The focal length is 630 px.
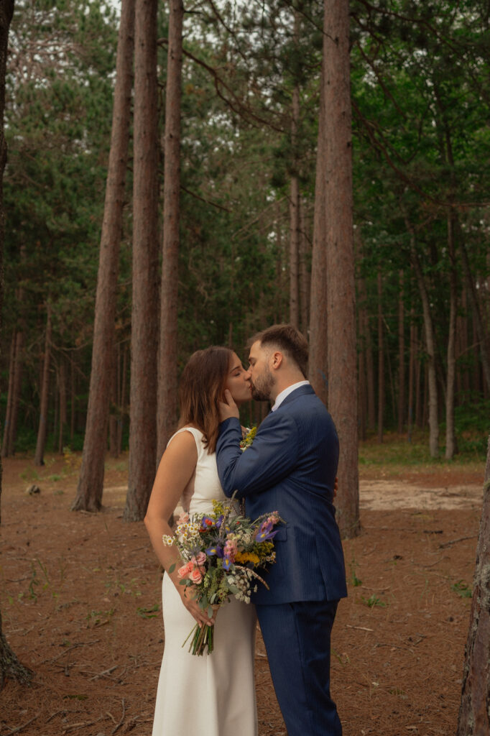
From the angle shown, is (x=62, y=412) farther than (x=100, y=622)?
Yes

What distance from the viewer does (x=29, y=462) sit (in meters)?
27.4

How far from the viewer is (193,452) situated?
304 cm

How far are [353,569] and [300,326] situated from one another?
1870cm

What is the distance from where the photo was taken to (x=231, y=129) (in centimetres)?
2461

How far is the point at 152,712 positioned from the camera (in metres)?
4.30

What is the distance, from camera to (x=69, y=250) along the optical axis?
24234mm

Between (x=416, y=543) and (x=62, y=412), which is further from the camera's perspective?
(x=62, y=412)

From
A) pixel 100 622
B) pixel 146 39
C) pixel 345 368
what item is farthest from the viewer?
pixel 146 39

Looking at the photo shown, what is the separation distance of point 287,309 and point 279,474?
31190 millimetres

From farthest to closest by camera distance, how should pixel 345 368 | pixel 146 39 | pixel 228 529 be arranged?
1. pixel 146 39
2. pixel 345 368
3. pixel 228 529

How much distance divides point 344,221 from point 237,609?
7015 mm

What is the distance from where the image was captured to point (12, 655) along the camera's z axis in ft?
14.5

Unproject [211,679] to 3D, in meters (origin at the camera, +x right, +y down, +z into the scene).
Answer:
(-0.16, 1.46, 2.92)

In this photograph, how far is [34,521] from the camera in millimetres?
11656

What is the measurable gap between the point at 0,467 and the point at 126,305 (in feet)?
64.2

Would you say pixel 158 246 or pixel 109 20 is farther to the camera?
pixel 109 20

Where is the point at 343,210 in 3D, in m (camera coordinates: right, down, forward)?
(1.42, -2.28, 9.04)

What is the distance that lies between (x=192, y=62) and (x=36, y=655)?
21935 millimetres

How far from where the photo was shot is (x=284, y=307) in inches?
1287

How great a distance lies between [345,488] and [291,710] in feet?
21.2

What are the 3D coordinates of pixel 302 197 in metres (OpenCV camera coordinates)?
(2.54, -7.49, 27.47)

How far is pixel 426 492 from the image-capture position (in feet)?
46.0
